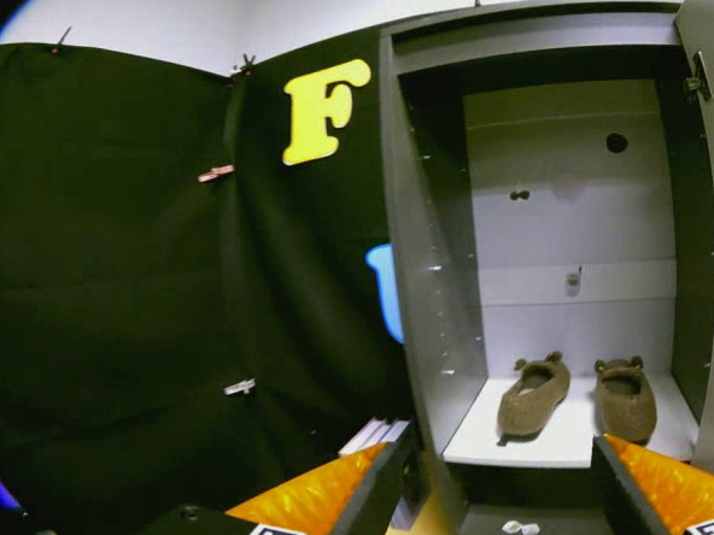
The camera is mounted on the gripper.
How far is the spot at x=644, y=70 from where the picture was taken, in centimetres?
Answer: approximately 38.6 centimetres
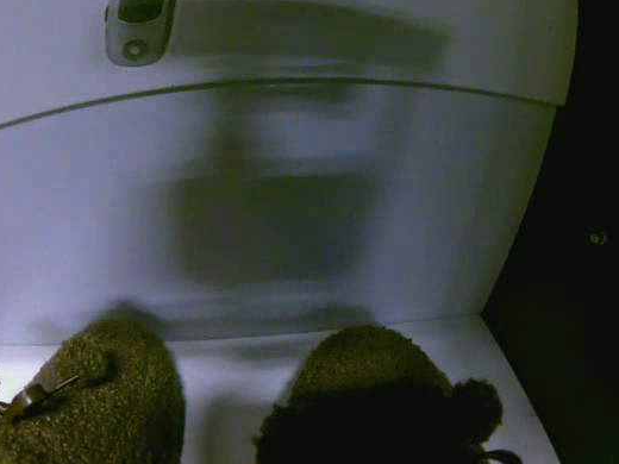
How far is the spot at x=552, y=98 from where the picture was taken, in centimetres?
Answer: approximately 14.2 centimetres
